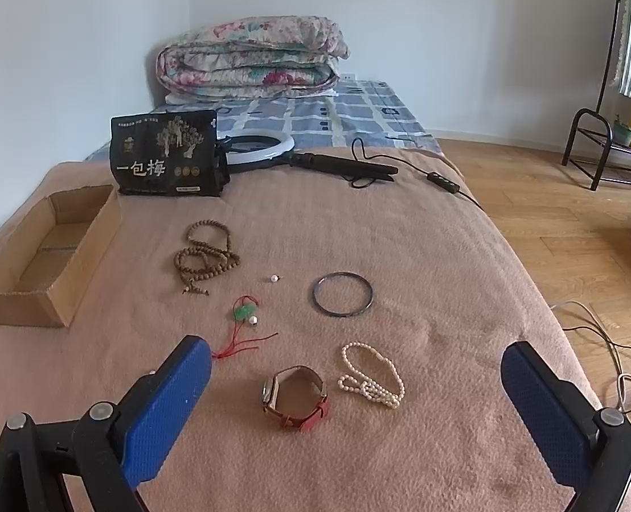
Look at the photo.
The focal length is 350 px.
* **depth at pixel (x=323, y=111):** 109.1 centimeters
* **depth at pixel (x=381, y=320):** 37.5 centimeters
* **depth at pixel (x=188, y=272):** 43.4 centimeters
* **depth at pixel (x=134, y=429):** 6.8 centimeters
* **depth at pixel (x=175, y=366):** 9.5 centimeters
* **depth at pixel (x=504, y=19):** 135.3 centimeters
